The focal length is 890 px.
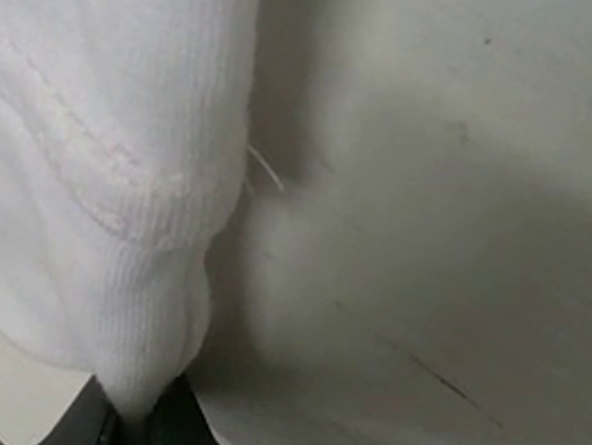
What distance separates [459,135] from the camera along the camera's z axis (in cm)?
8.1

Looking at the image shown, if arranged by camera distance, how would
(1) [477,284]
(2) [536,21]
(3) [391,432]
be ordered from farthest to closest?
1. (3) [391,432]
2. (1) [477,284]
3. (2) [536,21]

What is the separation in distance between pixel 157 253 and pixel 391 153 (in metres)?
0.037

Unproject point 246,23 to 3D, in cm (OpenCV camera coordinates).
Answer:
(-0.5, -1.9, 8.7)

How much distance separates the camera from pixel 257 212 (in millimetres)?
105

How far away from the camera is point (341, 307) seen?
0.347ft

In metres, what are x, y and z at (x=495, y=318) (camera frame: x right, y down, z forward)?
(0.020, 0.010, 0.091)

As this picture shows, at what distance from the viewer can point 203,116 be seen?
0.096m

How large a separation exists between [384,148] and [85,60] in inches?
1.52

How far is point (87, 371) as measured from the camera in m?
0.168

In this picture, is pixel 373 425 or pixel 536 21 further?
pixel 373 425

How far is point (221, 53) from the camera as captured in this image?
0.090 metres

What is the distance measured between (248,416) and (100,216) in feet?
0.147

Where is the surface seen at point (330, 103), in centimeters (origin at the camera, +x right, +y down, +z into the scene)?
(0.3, -1.1, 8.8)

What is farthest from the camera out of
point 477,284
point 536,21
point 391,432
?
point 391,432

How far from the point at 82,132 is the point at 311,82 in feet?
0.116

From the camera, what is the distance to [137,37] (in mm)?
93

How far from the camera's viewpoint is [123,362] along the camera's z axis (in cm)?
12.3

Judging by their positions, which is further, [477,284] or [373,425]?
[373,425]

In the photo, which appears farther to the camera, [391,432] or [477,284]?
[391,432]

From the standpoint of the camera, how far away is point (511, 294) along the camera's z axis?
88 millimetres

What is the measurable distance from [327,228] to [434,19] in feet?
0.099
